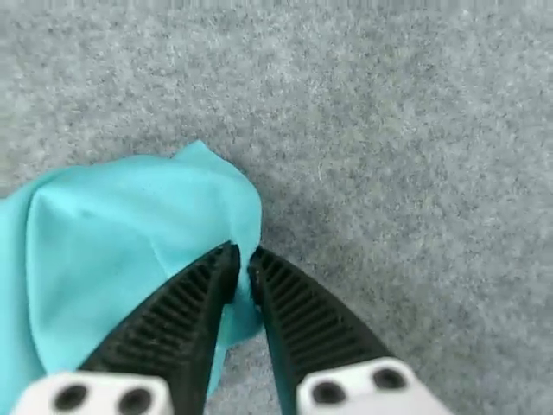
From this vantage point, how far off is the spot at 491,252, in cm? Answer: 16.7 centimetres.
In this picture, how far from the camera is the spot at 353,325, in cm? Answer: 9.4 centimetres.
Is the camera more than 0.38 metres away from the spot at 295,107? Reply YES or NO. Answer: NO.
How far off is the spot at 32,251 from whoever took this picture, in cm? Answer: 12.3 centimetres.
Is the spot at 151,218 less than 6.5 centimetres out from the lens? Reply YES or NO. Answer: NO.
